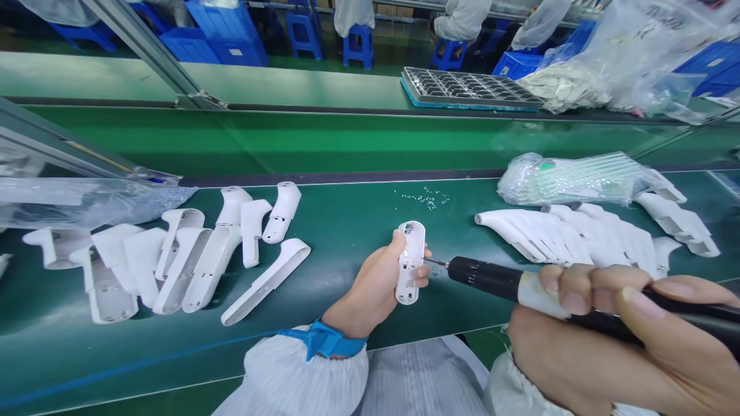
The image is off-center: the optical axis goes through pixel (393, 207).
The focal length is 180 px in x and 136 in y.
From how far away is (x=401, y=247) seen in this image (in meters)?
0.234

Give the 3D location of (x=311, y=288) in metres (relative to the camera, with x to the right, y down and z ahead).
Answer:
(-0.121, 0.159, 0.266)

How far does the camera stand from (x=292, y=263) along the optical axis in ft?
0.883

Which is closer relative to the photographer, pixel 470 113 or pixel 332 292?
pixel 332 292

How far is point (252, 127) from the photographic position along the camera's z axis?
589 millimetres

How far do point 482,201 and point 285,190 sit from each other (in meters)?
0.399

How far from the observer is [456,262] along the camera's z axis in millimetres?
194

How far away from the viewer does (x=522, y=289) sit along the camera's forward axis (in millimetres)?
142

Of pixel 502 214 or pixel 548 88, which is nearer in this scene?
pixel 502 214

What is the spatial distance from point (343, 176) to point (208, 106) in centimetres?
45.3

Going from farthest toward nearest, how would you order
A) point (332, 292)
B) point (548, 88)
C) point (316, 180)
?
point (548, 88) → point (316, 180) → point (332, 292)

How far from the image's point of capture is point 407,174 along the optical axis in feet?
1.344

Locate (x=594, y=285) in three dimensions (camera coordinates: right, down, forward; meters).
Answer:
(0.129, 0.066, 0.115)

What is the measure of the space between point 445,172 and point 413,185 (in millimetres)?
102

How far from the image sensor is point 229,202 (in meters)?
0.302

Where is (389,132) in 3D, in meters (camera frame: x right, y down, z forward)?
(-0.017, -0.502, 0.923)

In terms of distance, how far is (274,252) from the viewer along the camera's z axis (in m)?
0.290

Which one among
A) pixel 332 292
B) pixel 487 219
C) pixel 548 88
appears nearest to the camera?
pixel 332 292

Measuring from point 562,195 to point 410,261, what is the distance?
386mm

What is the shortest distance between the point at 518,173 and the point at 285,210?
471 mm

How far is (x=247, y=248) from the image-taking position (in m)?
0.259

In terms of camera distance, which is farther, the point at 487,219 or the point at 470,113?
the point at 470,113

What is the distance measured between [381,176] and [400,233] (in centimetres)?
20.4
